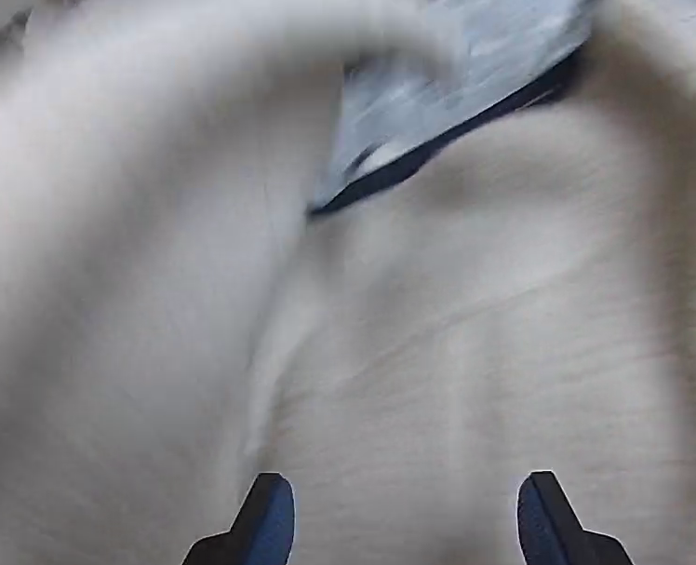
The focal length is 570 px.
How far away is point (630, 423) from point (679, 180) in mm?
78

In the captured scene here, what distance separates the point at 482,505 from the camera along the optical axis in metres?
0.167

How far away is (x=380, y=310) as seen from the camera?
0.811 feet

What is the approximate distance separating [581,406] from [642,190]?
74 mm

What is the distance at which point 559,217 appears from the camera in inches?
7.78

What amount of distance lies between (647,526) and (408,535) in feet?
0.271

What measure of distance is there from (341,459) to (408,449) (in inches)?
1.31

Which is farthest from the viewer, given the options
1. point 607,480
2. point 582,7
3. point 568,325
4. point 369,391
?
point 582,7

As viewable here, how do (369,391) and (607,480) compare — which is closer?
(607,480)

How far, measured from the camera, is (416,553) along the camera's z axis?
17.5 centimetres

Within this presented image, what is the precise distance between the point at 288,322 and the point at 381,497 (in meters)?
0.108

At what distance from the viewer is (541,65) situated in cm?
24.8

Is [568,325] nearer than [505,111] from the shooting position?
Yes

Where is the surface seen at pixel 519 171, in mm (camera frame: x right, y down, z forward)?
(70, -46, 226)

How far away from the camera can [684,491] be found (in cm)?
12.5

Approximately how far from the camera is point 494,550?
157 millimetres

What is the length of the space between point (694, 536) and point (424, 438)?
0.329 feet

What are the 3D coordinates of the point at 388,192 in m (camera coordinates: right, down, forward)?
(0.020, -0.046, 0.290)

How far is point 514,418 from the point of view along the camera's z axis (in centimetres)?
17.4

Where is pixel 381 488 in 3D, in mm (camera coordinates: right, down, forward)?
(11, 74, 198)

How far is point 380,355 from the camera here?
0.233 m

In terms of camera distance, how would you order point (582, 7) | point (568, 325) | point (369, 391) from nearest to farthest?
point (568, 325) < point (369, 391) < point (582, 7)
